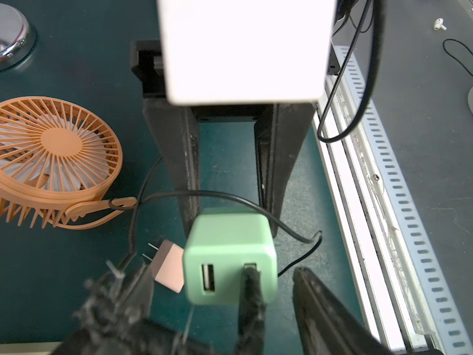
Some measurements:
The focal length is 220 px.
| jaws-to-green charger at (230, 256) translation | 3 millimetres to the right, 10 millimetres up and 2 millimetres forward |
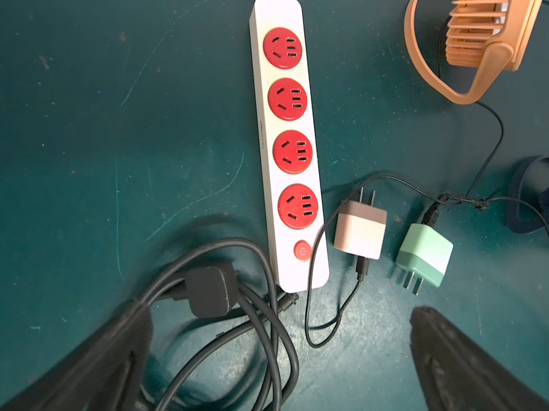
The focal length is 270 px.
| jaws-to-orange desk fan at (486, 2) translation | 178 millimetres to the right, 100 millimetres up and 209 millimetres forward |
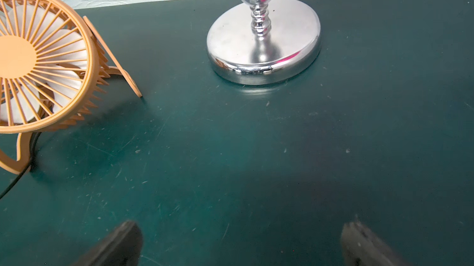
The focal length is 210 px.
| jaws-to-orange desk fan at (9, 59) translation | 211 millimetres to the left, 42 millimetres up and 132 millimetres forward |
